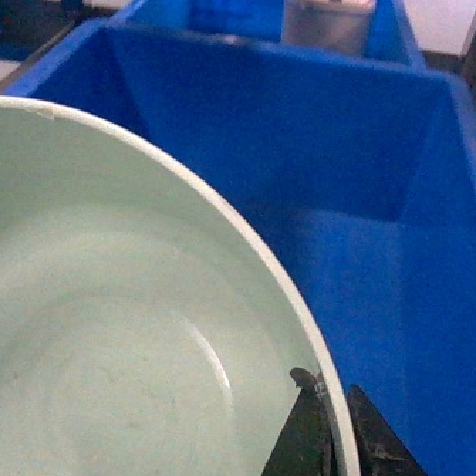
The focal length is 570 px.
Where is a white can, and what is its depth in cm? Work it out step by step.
Position in the image: (328, 16)
Endpoints: (285, 7), (370, 23)
Size in the image = √((370 − 285)² + (23 − 7)²) = 86 px
Actual size ≈ 12.5 cm
Depth = focal length × actual size ÷ size in the image = 570 × 12.5 ÷ 86 = 82.8 cm
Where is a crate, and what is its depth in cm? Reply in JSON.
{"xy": [411, 218], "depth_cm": 56.2}
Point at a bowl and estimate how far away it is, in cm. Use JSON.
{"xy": [43, 374], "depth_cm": 12.5}
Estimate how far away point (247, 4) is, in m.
0.904
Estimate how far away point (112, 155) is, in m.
0.091
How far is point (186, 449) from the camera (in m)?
0.120
